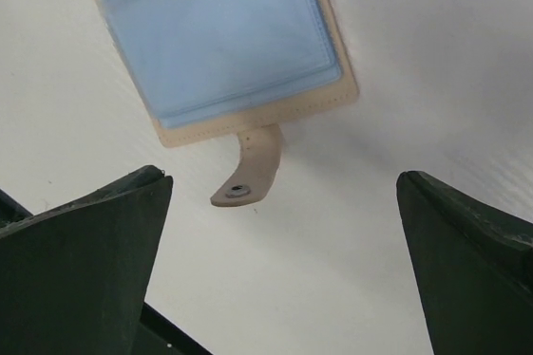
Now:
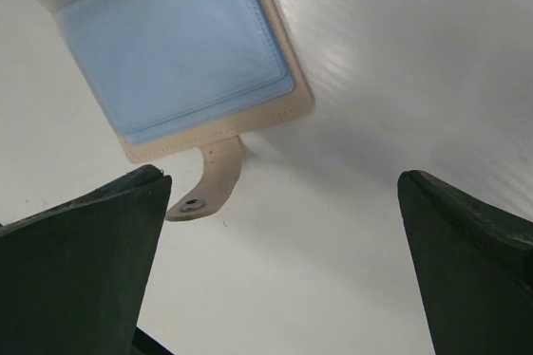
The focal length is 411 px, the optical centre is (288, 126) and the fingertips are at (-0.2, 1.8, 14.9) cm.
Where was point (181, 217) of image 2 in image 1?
[228, 203]
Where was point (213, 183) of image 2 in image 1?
[252, 170]
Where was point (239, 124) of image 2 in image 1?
[281, 111]
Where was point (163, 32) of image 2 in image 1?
[211, 16]
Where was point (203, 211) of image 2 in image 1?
[249, 197]
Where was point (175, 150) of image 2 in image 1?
[211, 136]
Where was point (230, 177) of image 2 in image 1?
[269, 164]
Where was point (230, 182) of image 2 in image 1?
[270, 169]
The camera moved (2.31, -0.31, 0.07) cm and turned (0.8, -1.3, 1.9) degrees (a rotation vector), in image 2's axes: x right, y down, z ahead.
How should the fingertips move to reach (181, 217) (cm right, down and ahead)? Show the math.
In image 1: (228, 203)
Lens distortion: small
With the camera's turn undone = (228, 203) rotated by (-0.8, 1.3, -1.9) degrees = (240, 211)
Disparity in x = 240 - 181 = 59 px
Pixels from centre = 240 - 288 = -48 px
Depth = (focal length × move right - pixels from centre × move ahead) / disparity = (411 × 2.31 - (-48) × 0.07) / 59 = (949.41 - (-3.36)) / 59 = 952.77 / 59 = 16.1 cm
Right of the camera = (x - centre x) × depth / focal length = (181 - 288) × 16.1 / 411 = -4.2 cm
Down from the camera = (y - centre y) × depth / focal length = (217 - 126) × 16.1 / 411 = 3.6 cm
From the fingertips = (right, down, depth) - fingertips = (-4.2, 3.6, 16.1) - (-0.2, 1.8, 14.9) = (-4.0, 1.8, 1.2) cm
Would closing now pinch that exact spot? no
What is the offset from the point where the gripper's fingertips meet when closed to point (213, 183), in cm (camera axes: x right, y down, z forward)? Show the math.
In image 1: (252, 170)
Lens distortion: small
With the camera's turn undone = (252, 170) rotated by (-0.8, 1.3, -1.9) degrees = (263, 177)
Disparity in x = 263 - 213 = 50 px
Pixels from centre = 263 - 288 = -25 px
Depth = (focal length × move right - pixels from centre × move ahead) / disparity = (411 × 2.31 - (-25) × 0.07) / 50 = (949.41 - (-1.75)) / 50 = 951.16 / 50 = 19.0 cm
Right of the camera = (x - centre x) × depth / focal length = (213 - 288) × 19.0 / 411 = -3.5 cm
Down from the camera = (y - centre y) × depth / focal length = (183 - 126) × 19.0 / 411 = 2.6 cm
From the fingertips = (right, down, depth) - fingertips = (-3.5, 2.6, 19.0) - (-0.2, 1.8, 14.9) = (-3.3, 0.8, 4.1) cm
Would closing now pinch that exact spot? no
